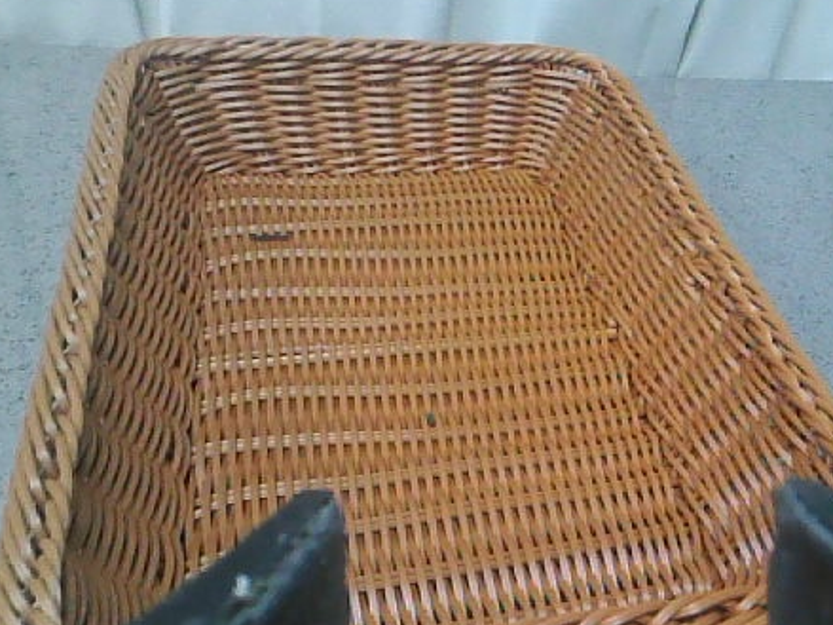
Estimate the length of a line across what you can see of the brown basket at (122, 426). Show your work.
Real size ≈ 24.3 cm
Edge pixels: (39, 366), (830, 395)
Size in pixels = √((830 − 39)² + (395 − 366)²) = 792 px
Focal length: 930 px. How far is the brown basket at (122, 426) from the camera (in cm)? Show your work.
Distance from the camera = focal length × real size ÷ size in pixels = 930 × 24.3 ÷ 792 = 28.5 cm
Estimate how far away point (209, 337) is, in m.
0.365
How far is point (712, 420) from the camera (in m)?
0.342
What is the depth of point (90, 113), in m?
0.492
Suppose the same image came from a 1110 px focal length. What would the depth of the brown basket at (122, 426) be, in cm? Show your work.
Distance from the camera = focal length × real size ÷ size in pixels = 1110 × 24.3 ÷ 792 = 34.1 cm
